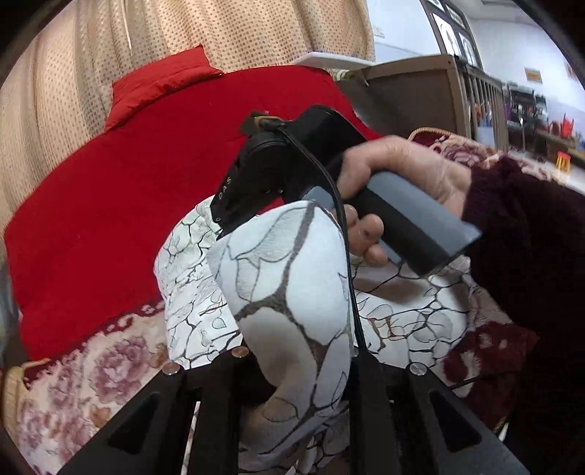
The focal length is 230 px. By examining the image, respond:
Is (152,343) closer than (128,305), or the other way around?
(152,343)

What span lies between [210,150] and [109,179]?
280mm

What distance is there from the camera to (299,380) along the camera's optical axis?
63 mm

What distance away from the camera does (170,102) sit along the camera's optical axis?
45.6 cm

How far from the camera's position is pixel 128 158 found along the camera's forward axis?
1.386 feet

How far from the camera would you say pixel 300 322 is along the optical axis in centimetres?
6.2

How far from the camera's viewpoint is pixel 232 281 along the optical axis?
2.62 inches

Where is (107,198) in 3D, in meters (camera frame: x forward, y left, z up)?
(0.403, 0.454, 0.127)

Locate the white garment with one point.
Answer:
(288, 292)

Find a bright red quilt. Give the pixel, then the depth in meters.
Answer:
[121,204], 0.412 meters

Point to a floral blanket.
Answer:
(91, 369)

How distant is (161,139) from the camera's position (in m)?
0.447

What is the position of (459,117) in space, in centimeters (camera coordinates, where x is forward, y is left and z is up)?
(50.0, -57.3, 45.3)

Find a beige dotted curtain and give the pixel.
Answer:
[73, 65]

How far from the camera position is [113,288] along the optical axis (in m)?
0.383

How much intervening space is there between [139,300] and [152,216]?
0.612 feet

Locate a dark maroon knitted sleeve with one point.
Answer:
(527, 249)

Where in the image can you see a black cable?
(345,234)

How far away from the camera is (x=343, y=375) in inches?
2.70

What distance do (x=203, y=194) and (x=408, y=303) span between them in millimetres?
455

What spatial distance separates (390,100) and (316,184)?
0.908 meters

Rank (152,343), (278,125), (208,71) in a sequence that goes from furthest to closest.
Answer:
1. (208,71)
2. (152,343)
3. (278,125)

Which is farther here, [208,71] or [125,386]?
[208,71]
